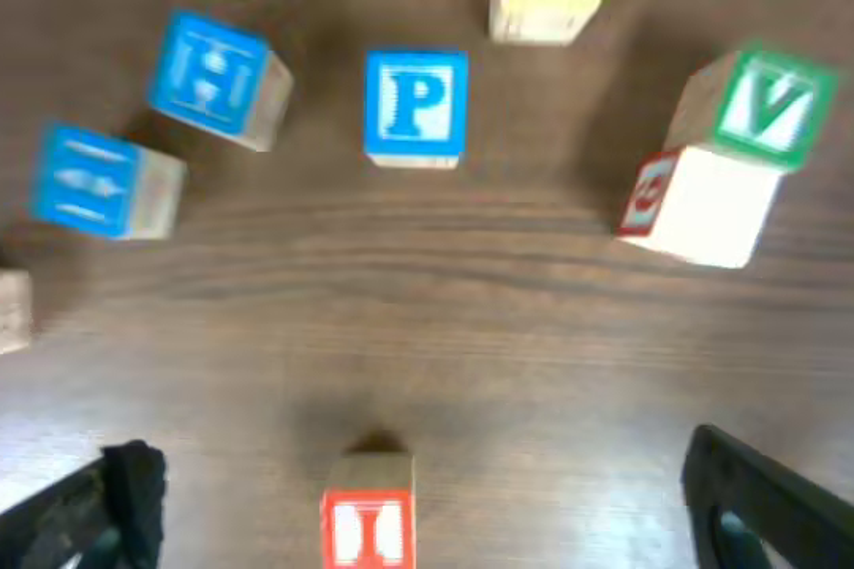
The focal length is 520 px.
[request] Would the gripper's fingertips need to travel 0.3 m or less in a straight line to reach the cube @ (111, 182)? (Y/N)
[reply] Y
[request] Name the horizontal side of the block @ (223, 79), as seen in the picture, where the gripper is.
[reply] right
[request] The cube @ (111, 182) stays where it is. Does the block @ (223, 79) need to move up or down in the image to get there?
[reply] down
